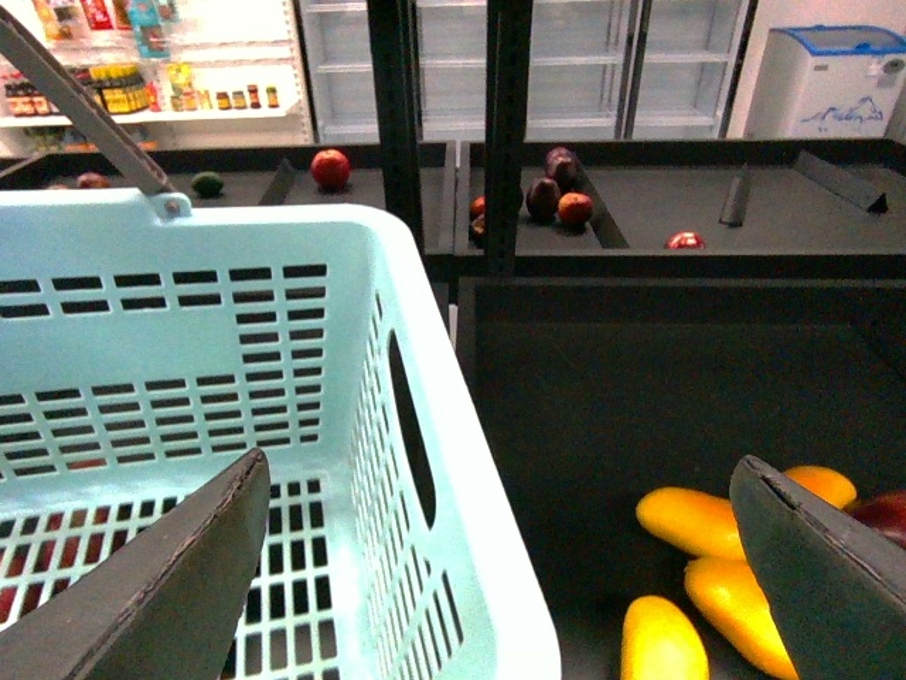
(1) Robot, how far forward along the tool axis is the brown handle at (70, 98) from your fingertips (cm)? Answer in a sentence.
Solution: In the pointing direction, the distance still to close between the jaws and the brown handle at (70, 98) is 20.1 cm.
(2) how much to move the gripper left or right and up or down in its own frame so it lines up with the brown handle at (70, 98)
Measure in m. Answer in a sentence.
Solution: Aligning the claw with the brown handle at (70, 98) in the gripper's own frame takes 0.184 m to the left and 0.040 m up.
